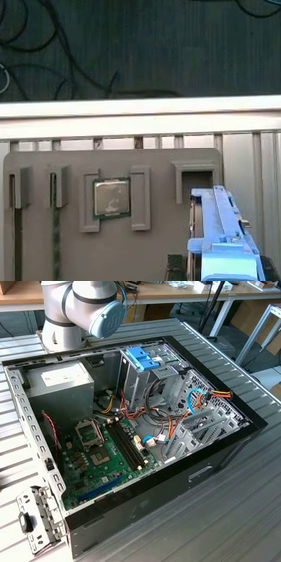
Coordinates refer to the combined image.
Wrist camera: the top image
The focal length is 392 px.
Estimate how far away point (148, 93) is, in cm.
123.3
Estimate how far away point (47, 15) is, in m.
1.209
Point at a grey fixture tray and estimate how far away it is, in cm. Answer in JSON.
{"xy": [81, 274], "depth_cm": 36.6}
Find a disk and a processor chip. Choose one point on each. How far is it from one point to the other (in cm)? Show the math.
Disk: at (215, 220), depth ≈ 17.7 cm
Processor chip: at (112, 197), depth ≈ 36.6 cm
Gap across the image ≈ 9.2 cm
Depth gap = 36.6 - 17.7 = 18.9 cm
Total distance = √(gap across the image² + depth gap²) = √(9.2² + 18.9²) = 21.0 cm
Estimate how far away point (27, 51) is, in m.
1.199
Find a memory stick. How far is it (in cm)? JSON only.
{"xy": [56, 245], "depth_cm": 36.1}
